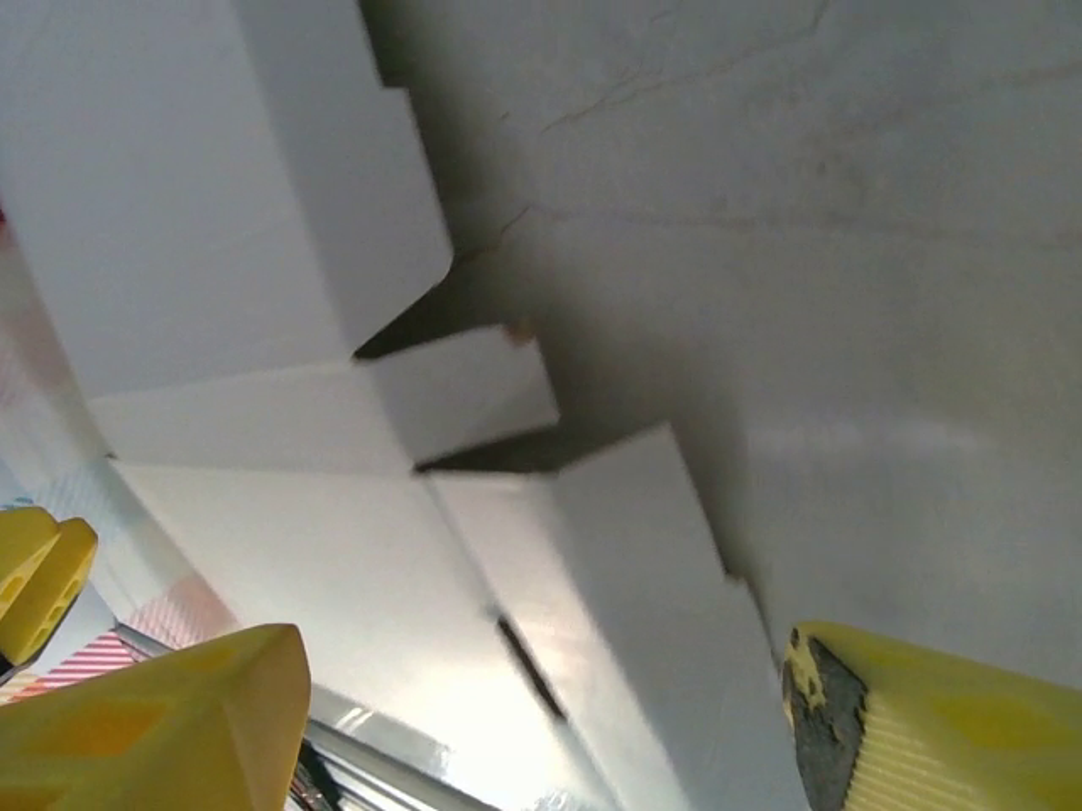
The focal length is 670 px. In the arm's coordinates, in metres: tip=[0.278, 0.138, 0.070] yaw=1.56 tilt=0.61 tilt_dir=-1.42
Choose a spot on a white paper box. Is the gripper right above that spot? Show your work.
White paper box: pixel (592, 544)
Spot straight below the gripper: (712, 451)
Offset right in the image ≈ -0.014 m
Offset up in the image ≈ -0.014 m
Image right, in the arm's axes = (cos(yaw), sin(yaw)) = (cos(1.56), sin(1.56)) = (0.011, 1.000)
Image up, in the arm's axes = (-sin(yaw), cos(yaw)) = (-1.000, 0.011)
Move = offset right × image right + offset up × image up = -0.014 × (0.011, 1.000) + (-0.014) × (-1.000, 0.011) = (0.014, -0.014) m
Target = tip + move = (0.278, 0.138) + (0.014, -0.014) = (0.292, 0.124) m
Distance to move = √(0.014² + (-0.014)²) = 0.01980 m
Lined up (within 0.02 m)? 0.01980 < 0.02, so yes
